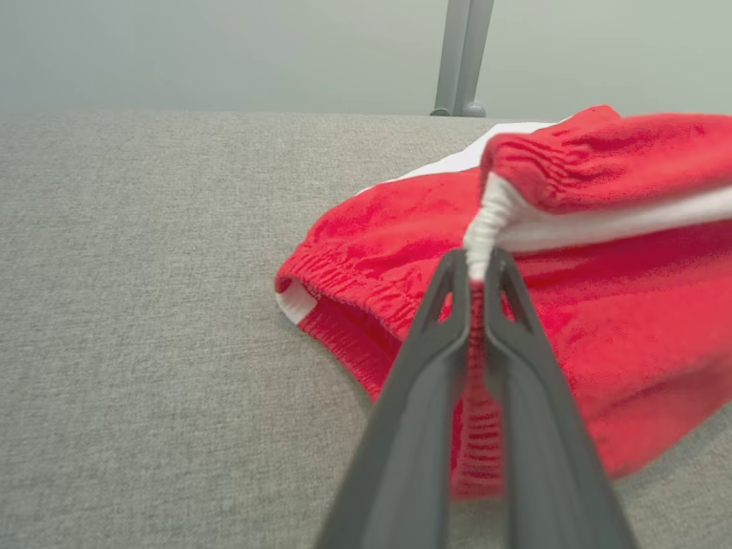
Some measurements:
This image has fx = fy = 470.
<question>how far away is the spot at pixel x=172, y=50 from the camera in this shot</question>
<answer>60.9 centimetres</answer>
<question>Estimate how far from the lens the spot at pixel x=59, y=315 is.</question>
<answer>22.1 centimetres</answer>
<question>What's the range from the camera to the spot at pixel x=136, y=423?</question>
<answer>18.8 centimetres</answer>
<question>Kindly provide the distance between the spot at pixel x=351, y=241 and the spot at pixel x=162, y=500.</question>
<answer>11.4 centimetres</answer>
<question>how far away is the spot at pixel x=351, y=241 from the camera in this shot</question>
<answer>21.2 centimetres</answer>
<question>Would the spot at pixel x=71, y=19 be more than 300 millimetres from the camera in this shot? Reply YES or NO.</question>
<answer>YES</answer>
